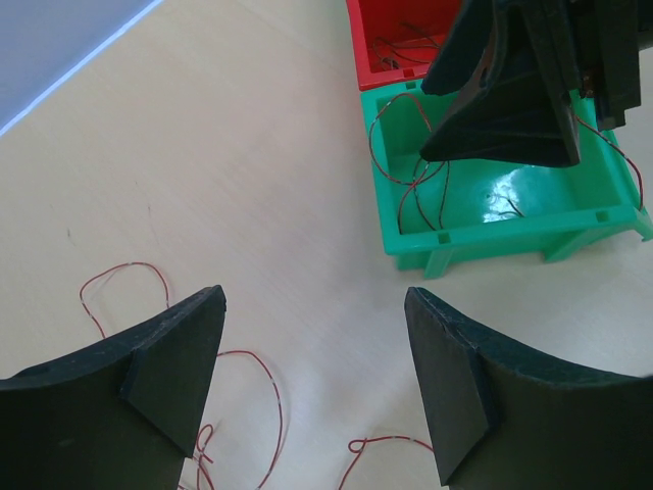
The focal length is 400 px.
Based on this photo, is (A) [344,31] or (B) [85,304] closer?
(B) [85,304]

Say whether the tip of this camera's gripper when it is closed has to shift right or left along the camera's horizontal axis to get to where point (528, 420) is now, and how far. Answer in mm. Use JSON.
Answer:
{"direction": "right", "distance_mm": 36}

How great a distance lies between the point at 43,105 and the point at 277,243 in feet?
1.022

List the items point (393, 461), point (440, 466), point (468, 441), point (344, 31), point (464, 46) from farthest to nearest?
1. point (344, 31)
2. point (393, 461)
3. point (464, 46)
4. point (440, 466)
5. point (468, 441)

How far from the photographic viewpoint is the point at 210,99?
390 mm

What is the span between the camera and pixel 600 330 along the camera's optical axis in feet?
0.903

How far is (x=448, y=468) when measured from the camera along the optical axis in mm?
102

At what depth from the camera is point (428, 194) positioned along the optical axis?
1.064 ft

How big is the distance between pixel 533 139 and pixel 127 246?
32.4 cm

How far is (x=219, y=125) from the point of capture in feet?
1.241

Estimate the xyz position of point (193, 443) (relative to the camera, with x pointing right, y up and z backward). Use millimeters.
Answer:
(-41, -58, -119)

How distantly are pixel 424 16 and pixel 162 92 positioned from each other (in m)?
0.263

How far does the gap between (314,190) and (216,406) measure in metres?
0.188

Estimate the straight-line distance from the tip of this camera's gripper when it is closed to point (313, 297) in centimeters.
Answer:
16.5

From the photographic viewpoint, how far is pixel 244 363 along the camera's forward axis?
30.4 centimetres

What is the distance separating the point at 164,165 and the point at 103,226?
78mm

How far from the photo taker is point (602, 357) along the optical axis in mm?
269

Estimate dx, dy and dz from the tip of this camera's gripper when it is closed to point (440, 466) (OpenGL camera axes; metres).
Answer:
(0.037, -0.044, 0.040)

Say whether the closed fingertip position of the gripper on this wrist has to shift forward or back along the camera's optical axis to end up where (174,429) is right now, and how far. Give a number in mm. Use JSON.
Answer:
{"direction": "back", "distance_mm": 45}

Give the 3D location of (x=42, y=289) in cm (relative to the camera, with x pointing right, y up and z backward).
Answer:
(-25.4, -3.4, -35.0)

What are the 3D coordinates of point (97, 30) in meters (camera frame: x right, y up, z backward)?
(-0.250, 0.237, -0.425)

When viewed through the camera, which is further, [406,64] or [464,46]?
[406,64]

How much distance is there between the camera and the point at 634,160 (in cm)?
30.9

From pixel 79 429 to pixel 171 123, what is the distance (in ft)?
1.226

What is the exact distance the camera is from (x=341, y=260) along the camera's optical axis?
0.319 meters

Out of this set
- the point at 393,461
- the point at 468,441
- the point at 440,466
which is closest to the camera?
the point at 468,441

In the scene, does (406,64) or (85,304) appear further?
(406,64)
